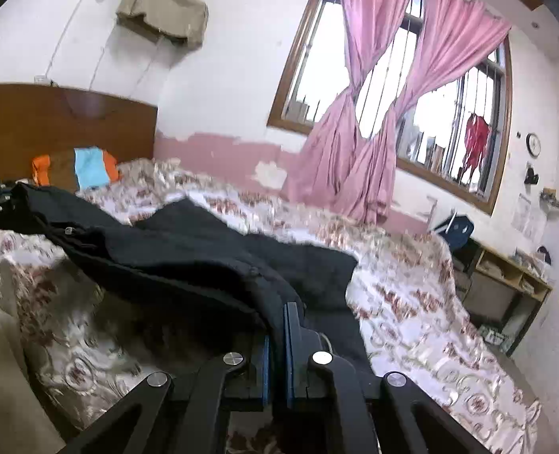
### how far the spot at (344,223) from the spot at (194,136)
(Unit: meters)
Estimated: 1.216m.

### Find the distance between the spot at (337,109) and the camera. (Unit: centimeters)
Looks like 141.7cm.

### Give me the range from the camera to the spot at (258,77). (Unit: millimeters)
Somewhere near 1473mm.

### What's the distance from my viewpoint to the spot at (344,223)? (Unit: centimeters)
134.7cm or so.

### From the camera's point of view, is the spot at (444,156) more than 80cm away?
Yes

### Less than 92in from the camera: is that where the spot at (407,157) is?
Yes

